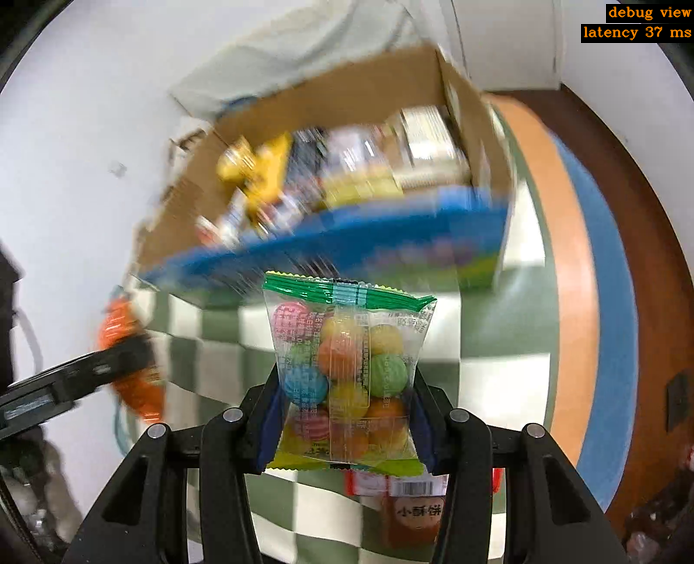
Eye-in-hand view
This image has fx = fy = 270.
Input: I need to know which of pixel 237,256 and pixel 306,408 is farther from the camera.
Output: Pixel 237,256
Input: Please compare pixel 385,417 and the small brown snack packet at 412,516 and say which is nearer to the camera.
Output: Pixel 385,417
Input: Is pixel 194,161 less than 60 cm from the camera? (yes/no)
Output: Yes
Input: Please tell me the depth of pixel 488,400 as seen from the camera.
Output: 17.1 cm
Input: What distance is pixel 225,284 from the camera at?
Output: 23.2 cm
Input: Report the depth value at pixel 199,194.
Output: 30.2 cm
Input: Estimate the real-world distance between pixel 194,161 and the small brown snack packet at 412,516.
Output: 47.4 cm
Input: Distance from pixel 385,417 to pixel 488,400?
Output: 12.0 cm
